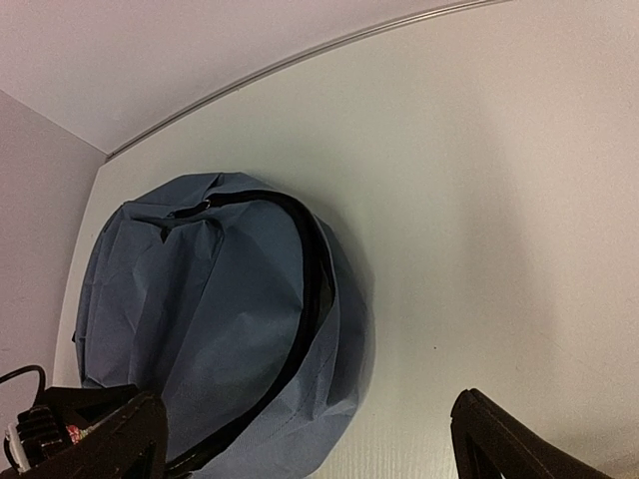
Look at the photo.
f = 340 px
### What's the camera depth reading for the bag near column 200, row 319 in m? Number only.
0.317

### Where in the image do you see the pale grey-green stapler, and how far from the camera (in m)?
Pale grey-green stapler not visible.

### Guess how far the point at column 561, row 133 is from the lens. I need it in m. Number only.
0.244

